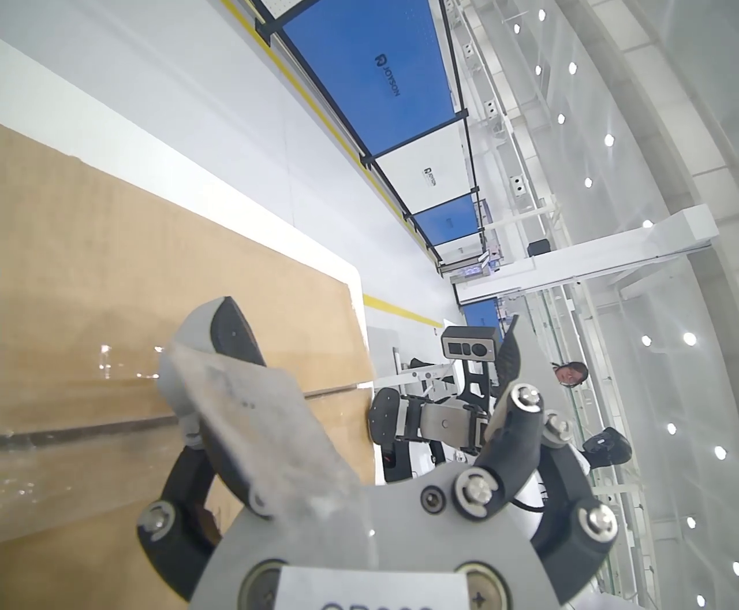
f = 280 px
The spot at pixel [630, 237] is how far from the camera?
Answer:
384 cm
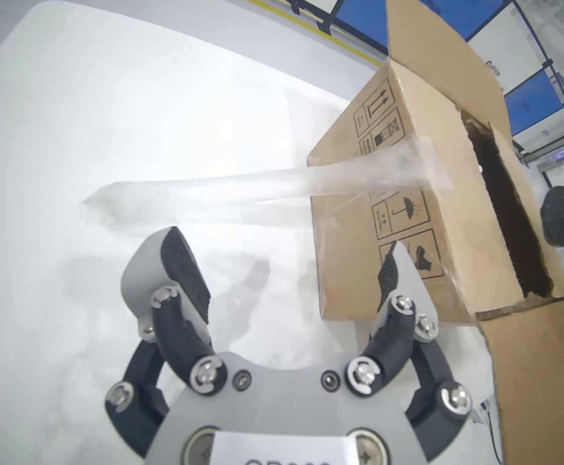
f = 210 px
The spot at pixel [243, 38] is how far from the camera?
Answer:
132 cm
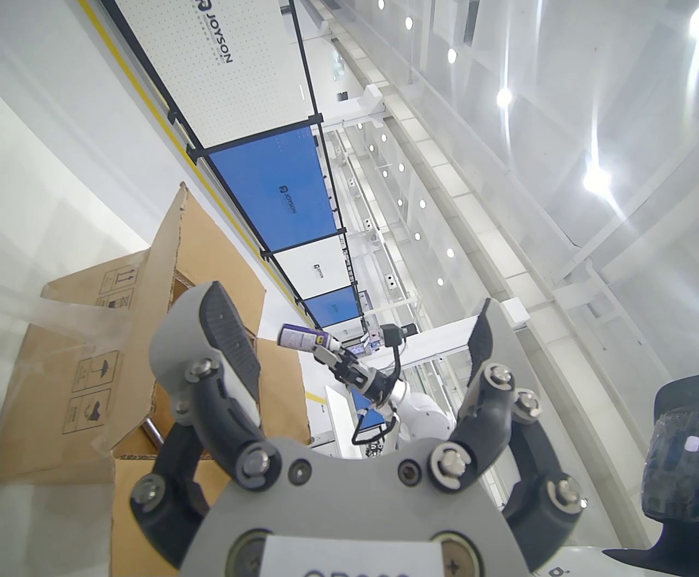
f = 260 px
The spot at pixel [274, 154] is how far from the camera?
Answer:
236 cm
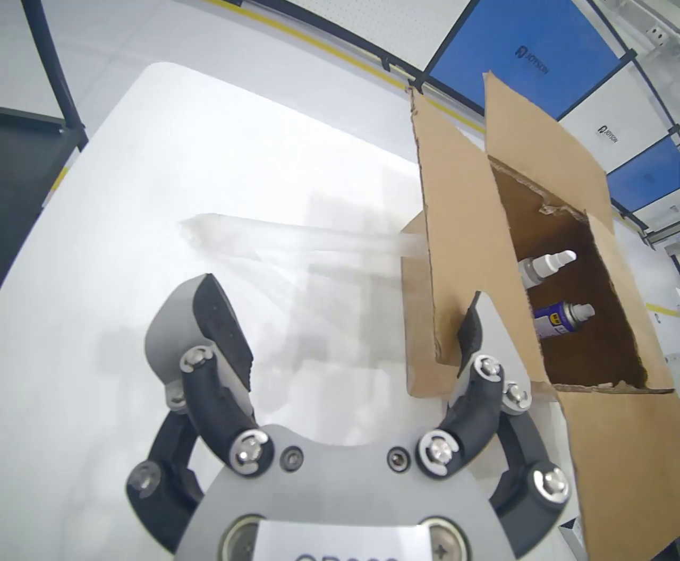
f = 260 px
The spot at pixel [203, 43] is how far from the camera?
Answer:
128 cm
